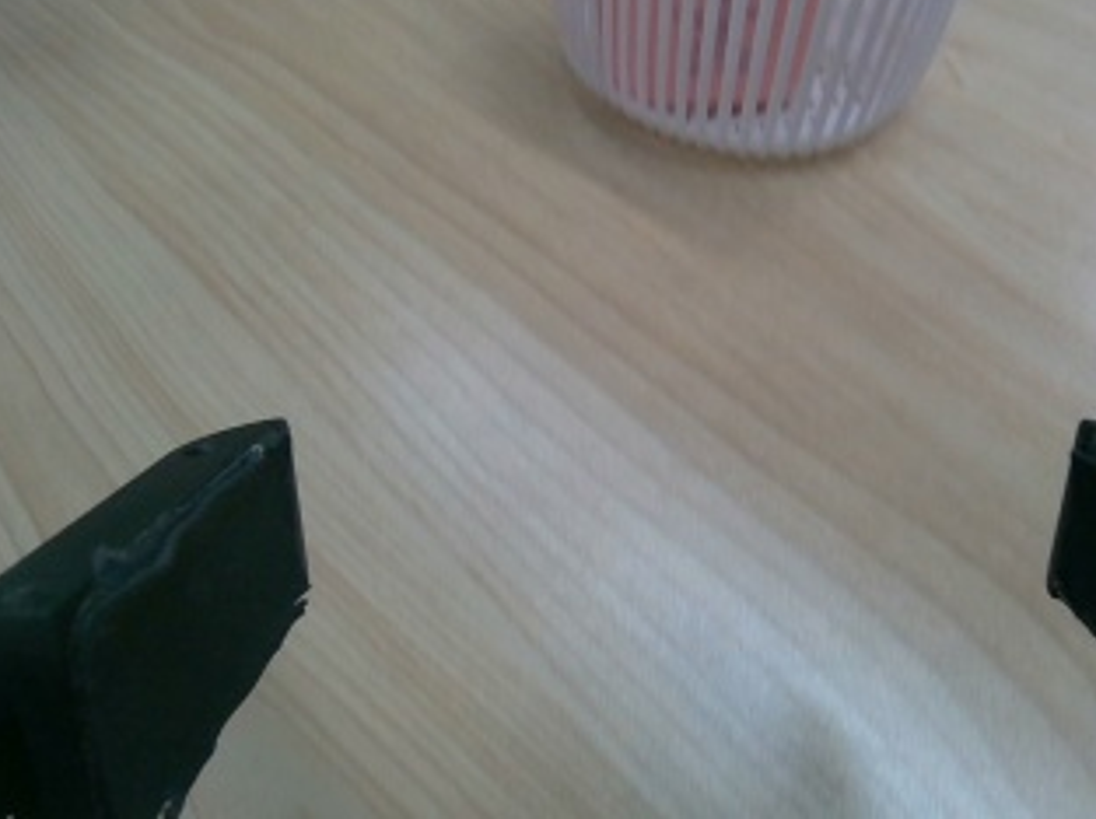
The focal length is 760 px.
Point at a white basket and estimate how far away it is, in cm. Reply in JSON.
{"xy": [835, 40], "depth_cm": 19.8}
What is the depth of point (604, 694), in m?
0.154
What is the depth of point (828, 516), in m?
0.173
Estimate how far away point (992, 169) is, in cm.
23.3
